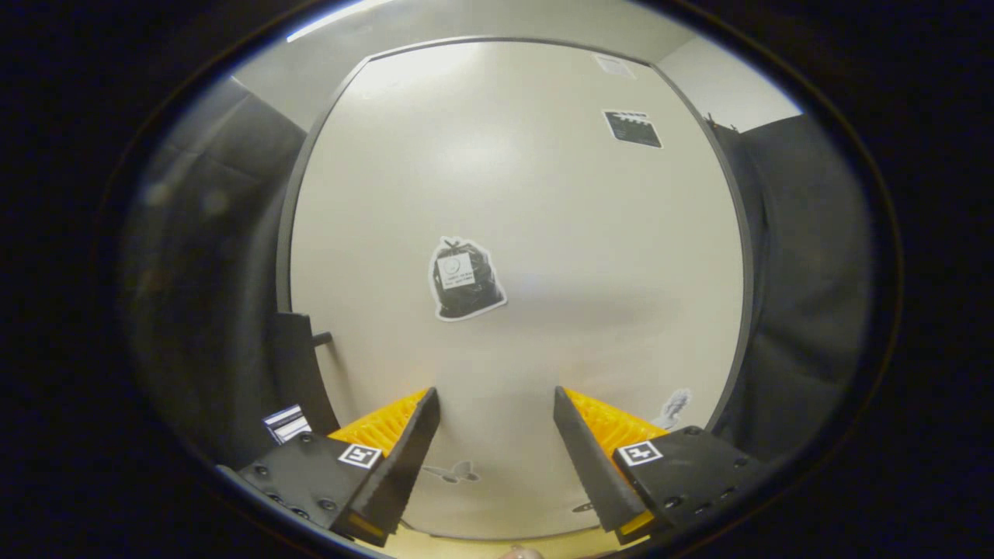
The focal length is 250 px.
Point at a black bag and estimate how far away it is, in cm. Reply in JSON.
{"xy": [467, 292], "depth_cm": 12.4}
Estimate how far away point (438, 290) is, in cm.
12.4
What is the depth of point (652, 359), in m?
0.12
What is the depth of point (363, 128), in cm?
12.8
